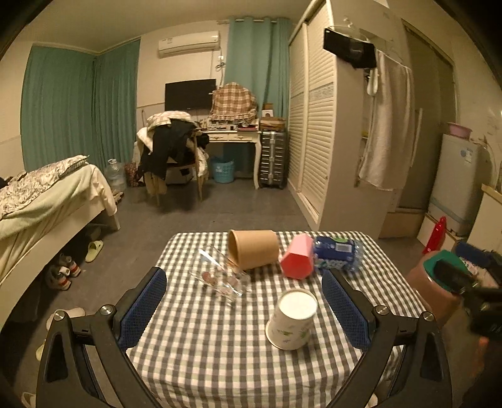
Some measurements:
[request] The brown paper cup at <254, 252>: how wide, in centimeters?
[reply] 7.6 centimeters
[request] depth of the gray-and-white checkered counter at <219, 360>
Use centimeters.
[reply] 21.4 centimeters
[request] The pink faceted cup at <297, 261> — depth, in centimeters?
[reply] 35.1 centimeters
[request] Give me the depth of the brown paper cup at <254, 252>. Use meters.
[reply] 0.356 meters
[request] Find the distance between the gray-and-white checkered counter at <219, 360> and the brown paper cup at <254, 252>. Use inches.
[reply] 8.0 inches
